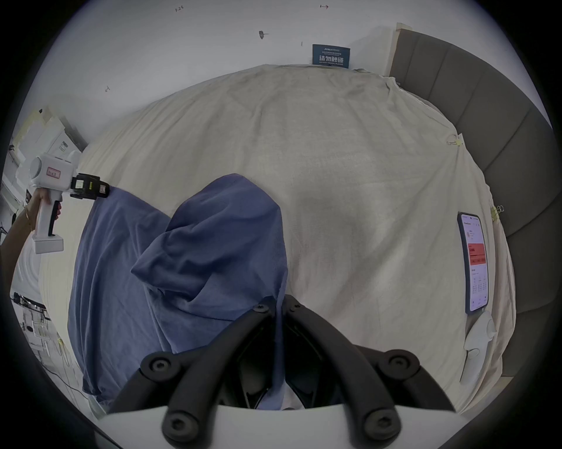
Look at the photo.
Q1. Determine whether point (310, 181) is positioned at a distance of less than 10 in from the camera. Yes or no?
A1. yes

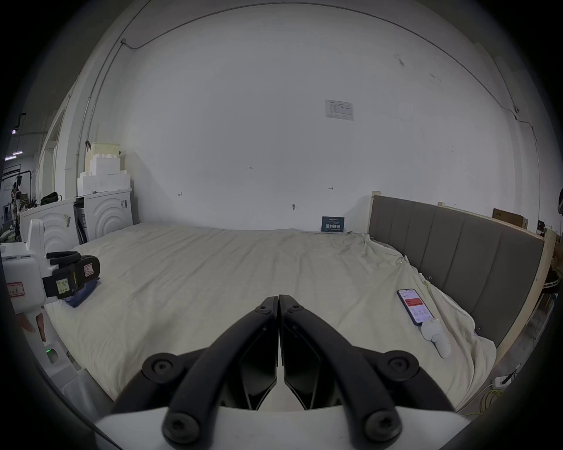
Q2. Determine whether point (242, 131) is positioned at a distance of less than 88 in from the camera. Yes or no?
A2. yes

